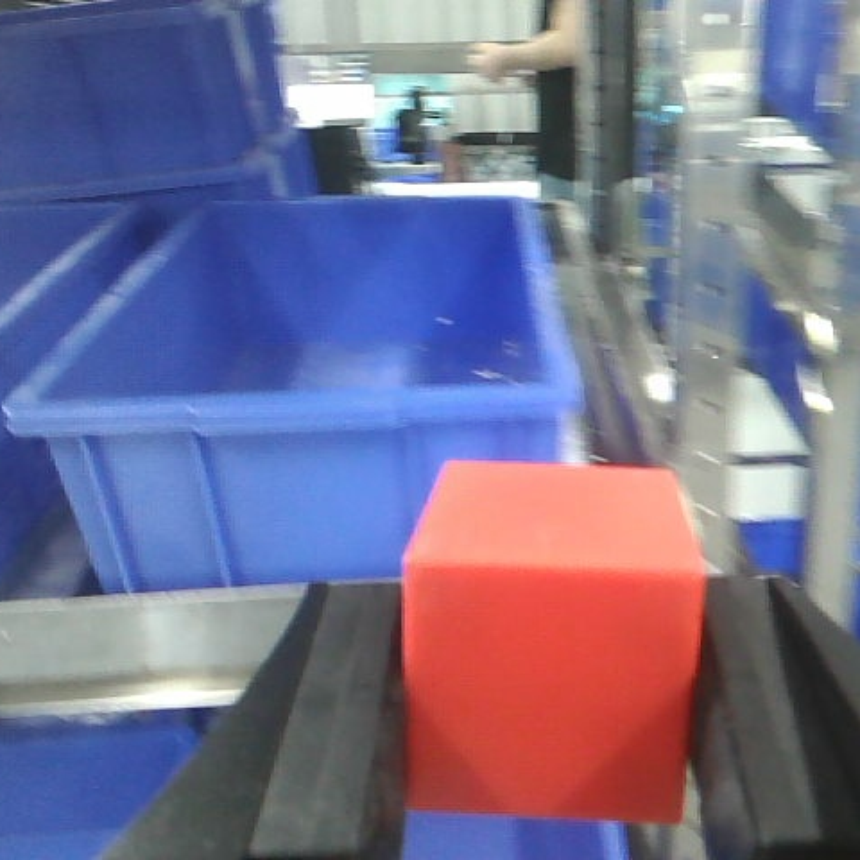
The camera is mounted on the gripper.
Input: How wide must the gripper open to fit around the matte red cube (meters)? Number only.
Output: 0.034
